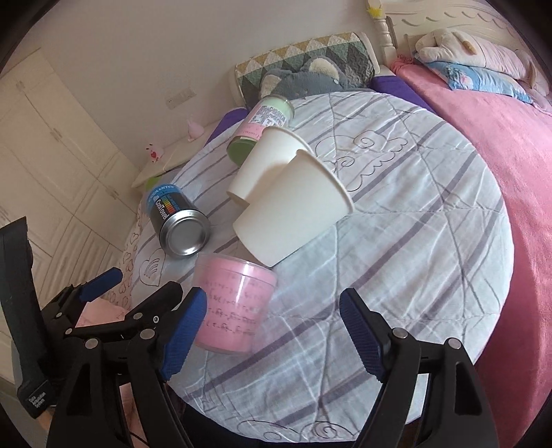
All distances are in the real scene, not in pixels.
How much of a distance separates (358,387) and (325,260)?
0.109 metres

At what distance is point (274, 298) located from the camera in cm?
18.0

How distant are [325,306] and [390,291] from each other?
5.2cm

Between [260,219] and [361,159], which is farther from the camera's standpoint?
[361,159]

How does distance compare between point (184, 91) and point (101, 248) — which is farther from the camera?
point (101, 248)

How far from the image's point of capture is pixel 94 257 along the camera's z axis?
1364 millimetres

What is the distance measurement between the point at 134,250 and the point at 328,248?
142.5cm

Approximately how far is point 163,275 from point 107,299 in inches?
52.73

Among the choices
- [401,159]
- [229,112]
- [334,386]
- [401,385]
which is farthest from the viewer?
[229,112]

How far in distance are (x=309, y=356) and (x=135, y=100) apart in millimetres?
1854

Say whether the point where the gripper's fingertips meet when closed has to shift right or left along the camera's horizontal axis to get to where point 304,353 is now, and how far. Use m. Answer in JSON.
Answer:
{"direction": "right", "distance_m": 0.023}

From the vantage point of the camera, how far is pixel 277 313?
0.170 meters

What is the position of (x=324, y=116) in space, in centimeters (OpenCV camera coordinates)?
(9.0, -20.7, 31.7)

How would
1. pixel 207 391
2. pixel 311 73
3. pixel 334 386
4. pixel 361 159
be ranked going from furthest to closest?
pixel 311 73 → pixel 361 159 → pixel 207 391 → pixel 334 386

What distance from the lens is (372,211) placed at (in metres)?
0.185

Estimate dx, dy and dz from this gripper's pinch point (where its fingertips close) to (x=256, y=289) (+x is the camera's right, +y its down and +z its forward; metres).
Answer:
(-0.012, 0.001, 0.015)

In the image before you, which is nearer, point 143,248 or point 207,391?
point 207,391

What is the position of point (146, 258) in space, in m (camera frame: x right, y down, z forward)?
(-0.202, 0.035, 0.298)

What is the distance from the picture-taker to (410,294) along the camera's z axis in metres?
0.130

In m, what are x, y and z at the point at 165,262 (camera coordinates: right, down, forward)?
(-0.148, 0.036, 0.269)

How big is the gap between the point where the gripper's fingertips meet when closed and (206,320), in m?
0.050

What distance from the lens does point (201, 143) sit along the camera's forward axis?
1.159 metres

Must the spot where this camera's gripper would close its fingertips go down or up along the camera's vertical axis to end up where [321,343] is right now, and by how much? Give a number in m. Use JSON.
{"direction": "down", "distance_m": 0.043}

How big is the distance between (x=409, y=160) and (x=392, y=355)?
8.69 inches

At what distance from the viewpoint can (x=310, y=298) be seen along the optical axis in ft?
0.545

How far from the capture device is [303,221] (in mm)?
170

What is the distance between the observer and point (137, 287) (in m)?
0.272
